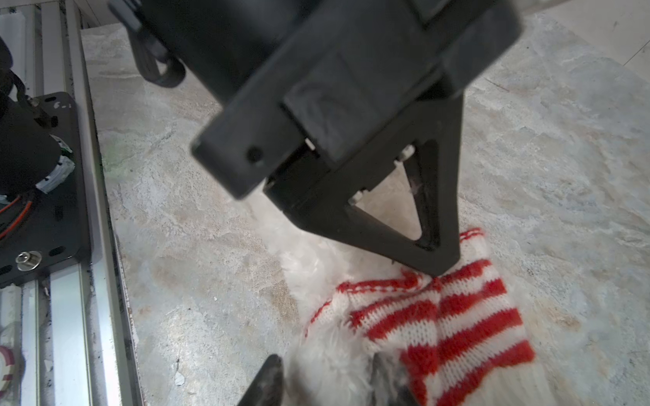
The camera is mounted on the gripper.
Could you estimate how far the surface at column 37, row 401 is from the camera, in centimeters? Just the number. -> 16.5
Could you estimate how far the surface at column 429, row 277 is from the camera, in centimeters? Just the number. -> 13.1
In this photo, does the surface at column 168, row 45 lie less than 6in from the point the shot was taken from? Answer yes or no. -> Yes.
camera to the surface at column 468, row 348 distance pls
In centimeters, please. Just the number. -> 12.6
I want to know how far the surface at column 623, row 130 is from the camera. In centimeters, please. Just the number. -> 34.4
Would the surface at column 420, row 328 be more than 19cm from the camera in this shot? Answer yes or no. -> No.
